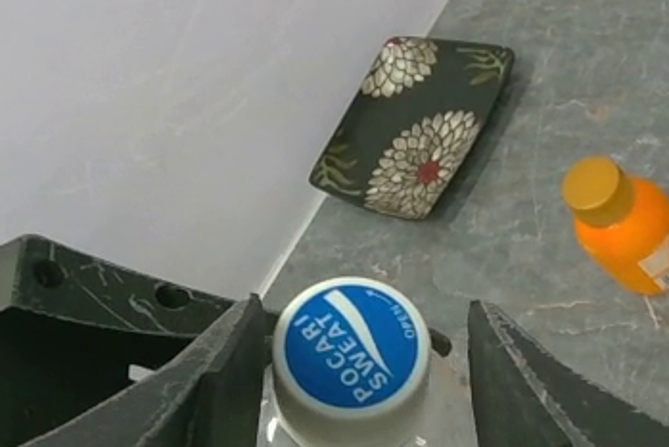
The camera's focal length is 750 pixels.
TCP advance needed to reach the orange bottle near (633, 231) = 8.5 inches
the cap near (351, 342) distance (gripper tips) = 0.4 inches
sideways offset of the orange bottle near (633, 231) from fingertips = Right 6.5 inches
